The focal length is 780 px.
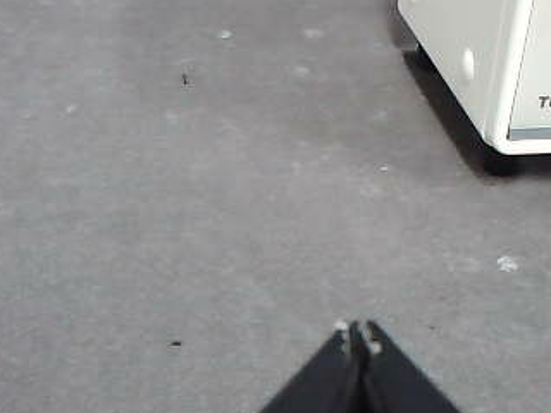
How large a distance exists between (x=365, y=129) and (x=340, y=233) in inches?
4.35

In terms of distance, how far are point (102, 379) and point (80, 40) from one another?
336 mm

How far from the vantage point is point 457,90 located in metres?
0.430

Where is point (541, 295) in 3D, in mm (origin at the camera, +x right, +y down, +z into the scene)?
(117, 39, 336)

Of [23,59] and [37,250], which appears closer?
[37,250]

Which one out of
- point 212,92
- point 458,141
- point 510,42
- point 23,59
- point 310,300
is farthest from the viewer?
point 23,59

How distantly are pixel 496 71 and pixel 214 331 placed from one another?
0.185m

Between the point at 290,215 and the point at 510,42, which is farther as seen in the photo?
the point at 290,215

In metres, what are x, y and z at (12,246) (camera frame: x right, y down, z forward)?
(-0.116, 0.018, 0.364)

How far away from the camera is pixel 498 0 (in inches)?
14.33

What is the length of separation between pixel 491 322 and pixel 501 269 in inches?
1.52

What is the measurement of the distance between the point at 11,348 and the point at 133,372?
0.160 feet

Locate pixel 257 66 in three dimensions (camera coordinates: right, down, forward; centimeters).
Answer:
(-1.2, -9.7, 54.3)

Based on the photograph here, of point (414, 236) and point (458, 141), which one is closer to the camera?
point (414, 236)

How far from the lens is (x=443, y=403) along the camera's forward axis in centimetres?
9.8

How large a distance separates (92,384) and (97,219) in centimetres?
10.7

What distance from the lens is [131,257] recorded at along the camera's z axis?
358mm

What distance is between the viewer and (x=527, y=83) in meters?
0.368

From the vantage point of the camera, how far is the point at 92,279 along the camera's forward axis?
1.133 feet

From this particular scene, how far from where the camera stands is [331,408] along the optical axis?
0.320 ft

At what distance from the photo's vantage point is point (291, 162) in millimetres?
430

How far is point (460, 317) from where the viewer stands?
1.064ft

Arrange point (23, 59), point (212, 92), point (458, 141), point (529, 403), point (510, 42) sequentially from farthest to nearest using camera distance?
point (23, 59) > point (212, 92) > point (458, 141) > point (510, 42) > point (529, 403)
